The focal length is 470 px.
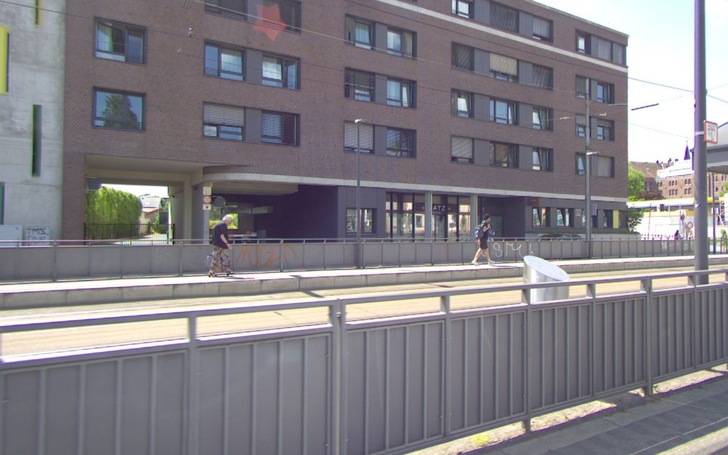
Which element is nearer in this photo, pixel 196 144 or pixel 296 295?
pixel 296 295

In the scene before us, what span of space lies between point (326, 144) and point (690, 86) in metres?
21.5

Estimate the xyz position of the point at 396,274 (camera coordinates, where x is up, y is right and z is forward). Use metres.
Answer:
(-1.30, 0.95, 13.44)

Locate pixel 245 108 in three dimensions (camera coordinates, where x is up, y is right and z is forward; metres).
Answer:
(5.74, -5.92, 23.19)

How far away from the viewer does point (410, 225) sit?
30.7m

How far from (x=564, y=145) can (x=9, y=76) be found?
3379 centimetres

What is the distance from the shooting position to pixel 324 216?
88.1 ft

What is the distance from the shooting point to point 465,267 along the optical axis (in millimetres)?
14741

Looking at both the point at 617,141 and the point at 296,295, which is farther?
the point at 617,141

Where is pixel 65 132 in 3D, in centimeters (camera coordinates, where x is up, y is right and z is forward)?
(378, -1242, 1926)

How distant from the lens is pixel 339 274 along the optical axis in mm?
12467

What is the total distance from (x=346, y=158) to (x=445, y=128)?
7486 mm

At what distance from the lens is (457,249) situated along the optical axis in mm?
17502

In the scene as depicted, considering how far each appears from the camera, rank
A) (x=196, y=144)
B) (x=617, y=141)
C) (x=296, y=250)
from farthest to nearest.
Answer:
(x=617, y=141)
(x=196, y=144)
(x=296, y=250)

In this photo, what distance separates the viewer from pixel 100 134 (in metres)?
19.9

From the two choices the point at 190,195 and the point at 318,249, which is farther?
the point at 190,195

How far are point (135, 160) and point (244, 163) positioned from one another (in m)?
5.31

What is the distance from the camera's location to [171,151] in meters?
21.4

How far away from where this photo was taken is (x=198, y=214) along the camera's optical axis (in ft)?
80.9

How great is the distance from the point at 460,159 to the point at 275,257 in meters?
19.6

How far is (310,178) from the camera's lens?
24.8 meters

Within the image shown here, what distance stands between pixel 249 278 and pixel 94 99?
46.8ft

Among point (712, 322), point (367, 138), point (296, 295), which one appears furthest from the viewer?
point (367, 138)
